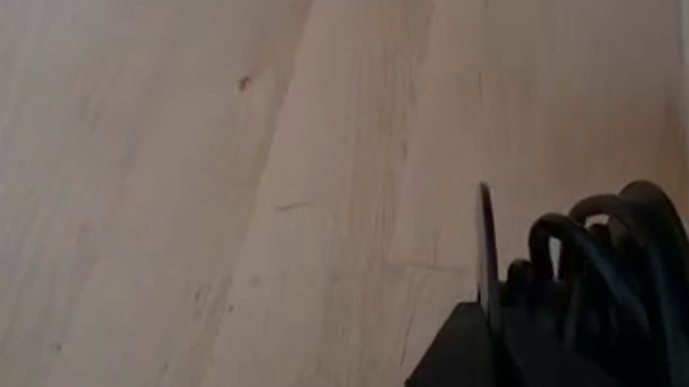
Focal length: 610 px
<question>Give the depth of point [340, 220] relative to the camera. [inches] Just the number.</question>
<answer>7.2</answer>
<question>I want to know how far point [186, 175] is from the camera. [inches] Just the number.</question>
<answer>7.8</answer>
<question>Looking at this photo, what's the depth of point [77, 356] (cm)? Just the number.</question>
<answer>17.6</answer>
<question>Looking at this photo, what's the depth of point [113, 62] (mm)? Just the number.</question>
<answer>228</answer>
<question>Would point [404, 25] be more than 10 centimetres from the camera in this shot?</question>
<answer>yes</answer>
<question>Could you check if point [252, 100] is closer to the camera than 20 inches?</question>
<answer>yes</answer>
